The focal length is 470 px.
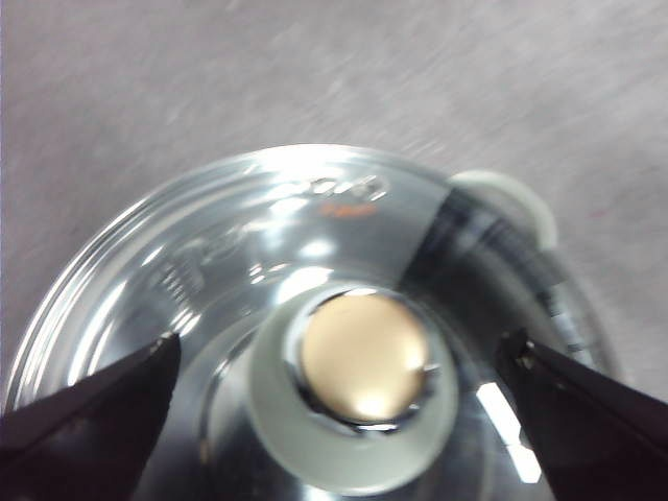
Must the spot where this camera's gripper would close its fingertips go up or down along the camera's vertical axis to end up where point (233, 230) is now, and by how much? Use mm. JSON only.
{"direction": "up", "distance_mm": 37}

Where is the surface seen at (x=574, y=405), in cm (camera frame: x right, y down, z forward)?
(4.8, 3.2, 9.9)

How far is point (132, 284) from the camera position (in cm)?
20.4

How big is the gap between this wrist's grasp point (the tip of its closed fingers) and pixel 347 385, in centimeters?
1.2

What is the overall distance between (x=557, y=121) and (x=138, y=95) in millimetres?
404

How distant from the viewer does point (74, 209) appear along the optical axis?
369mm

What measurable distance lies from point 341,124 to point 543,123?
20.4 centimetres

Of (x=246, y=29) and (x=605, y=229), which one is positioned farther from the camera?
(x=246, y=29)

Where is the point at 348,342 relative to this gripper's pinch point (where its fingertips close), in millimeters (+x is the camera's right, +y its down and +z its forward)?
(2, 0, 7)

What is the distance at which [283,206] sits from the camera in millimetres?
237

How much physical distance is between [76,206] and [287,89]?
213 millimetres

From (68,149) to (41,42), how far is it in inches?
5.38

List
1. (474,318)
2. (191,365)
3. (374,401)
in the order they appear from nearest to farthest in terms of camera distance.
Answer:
(374,401), (191,365), (474,318)

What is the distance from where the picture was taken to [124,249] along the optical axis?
8.15 inches

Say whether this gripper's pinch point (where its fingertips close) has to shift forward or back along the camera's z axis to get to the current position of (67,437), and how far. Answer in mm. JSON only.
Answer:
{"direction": "back", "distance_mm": 48}

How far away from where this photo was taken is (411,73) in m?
0.485

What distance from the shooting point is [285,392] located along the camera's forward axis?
0.146m

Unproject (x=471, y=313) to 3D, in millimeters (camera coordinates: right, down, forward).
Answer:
(76, 37, 278)

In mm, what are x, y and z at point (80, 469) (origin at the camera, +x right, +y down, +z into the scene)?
(-48, 41, 88)

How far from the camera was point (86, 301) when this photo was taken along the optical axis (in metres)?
0.196

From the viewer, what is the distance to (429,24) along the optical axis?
0.525 meters

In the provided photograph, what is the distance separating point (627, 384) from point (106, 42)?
21.29 inches

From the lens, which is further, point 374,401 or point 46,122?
point 46,122

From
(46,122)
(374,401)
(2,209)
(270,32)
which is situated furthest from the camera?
(270,32)

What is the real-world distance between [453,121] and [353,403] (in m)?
0.383

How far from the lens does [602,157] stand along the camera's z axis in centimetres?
46.6

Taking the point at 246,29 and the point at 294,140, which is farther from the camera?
the point at 246,29
